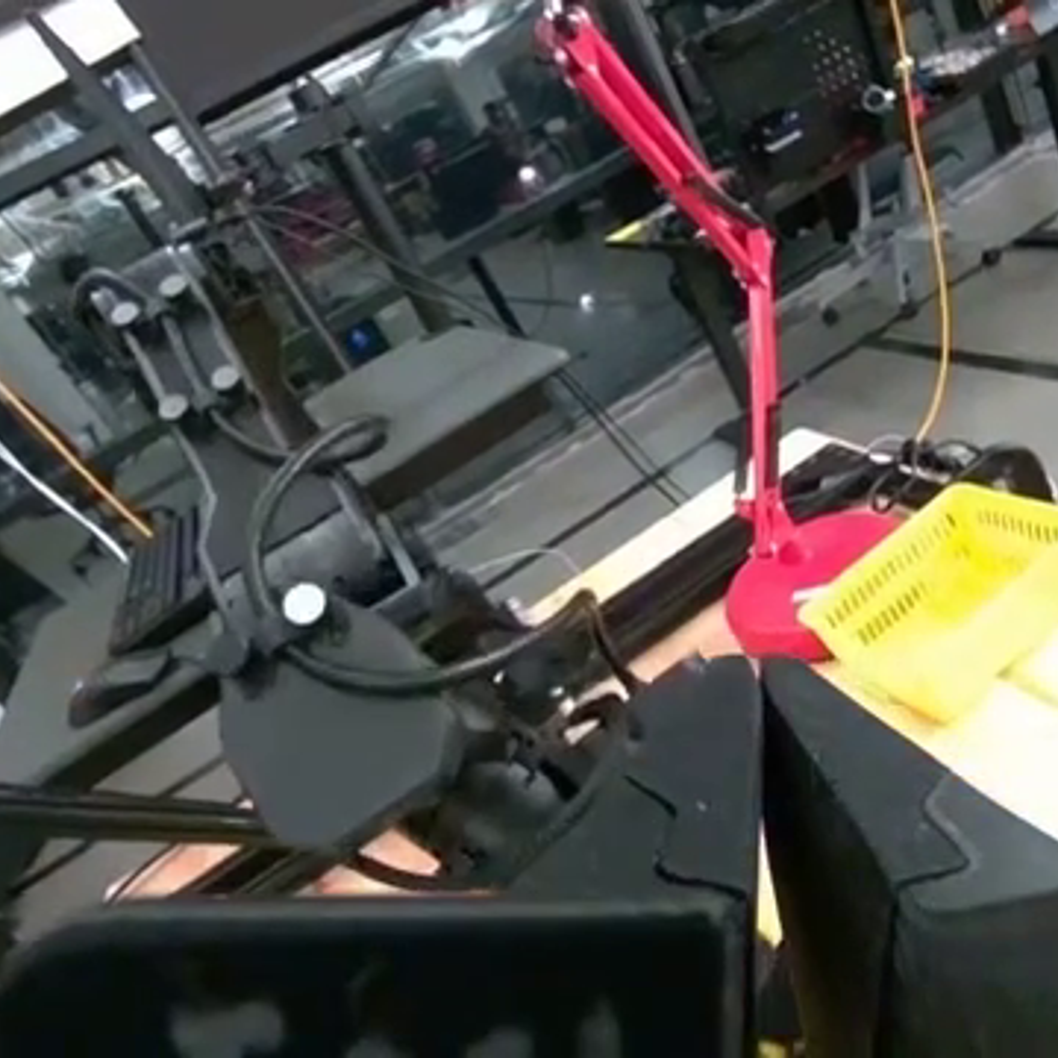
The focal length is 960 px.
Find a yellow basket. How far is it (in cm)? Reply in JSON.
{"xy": [968, 545], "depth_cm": 65.9}
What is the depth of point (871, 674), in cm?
59.6
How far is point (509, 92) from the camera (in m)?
3.72
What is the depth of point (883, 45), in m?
2.50
